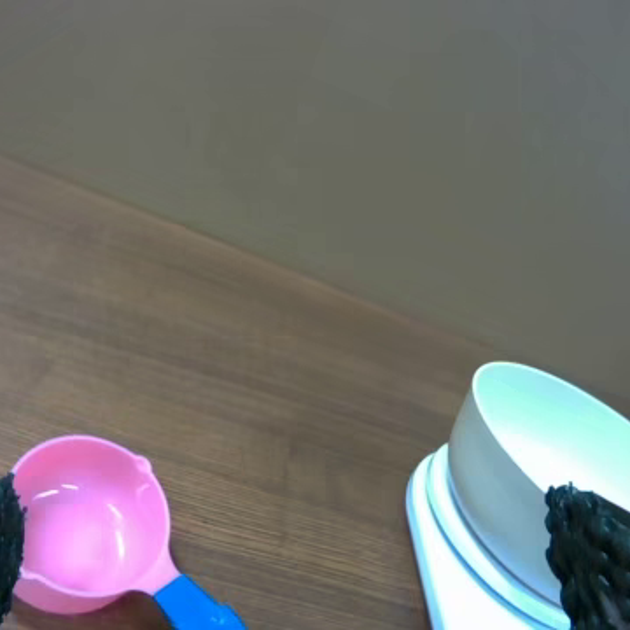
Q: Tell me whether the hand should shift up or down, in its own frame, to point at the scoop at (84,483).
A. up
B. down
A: B.
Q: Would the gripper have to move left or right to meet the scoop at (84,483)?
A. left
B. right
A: A.
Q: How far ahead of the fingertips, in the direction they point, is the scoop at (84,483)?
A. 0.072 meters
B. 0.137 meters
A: B.
